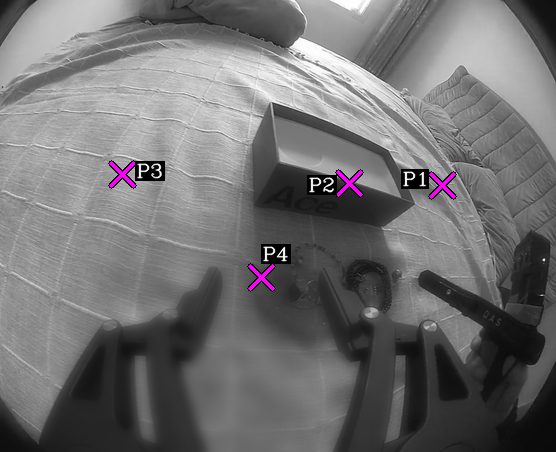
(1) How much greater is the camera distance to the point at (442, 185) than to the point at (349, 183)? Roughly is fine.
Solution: 29 cm
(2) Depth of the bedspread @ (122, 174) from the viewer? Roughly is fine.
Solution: 16 cm
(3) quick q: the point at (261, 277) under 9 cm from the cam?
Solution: No
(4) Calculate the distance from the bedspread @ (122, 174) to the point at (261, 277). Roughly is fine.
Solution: 15 cm
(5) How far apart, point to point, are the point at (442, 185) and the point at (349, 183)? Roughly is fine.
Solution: 53 cm
